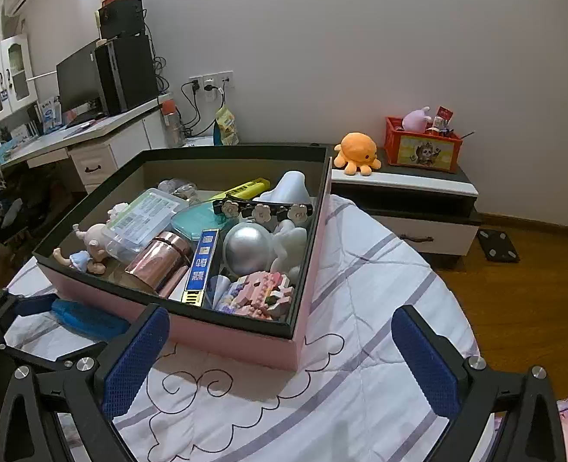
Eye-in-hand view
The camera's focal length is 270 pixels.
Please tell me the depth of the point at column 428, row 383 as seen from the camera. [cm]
Around 7 cm.
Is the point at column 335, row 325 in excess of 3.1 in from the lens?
yes
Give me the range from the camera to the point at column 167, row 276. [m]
0.19 m or so.
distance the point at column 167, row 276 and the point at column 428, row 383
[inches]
It's about 7 in.
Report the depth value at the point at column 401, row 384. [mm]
Depth: 141 mm.
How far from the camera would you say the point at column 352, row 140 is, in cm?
Maybe 96 cm.
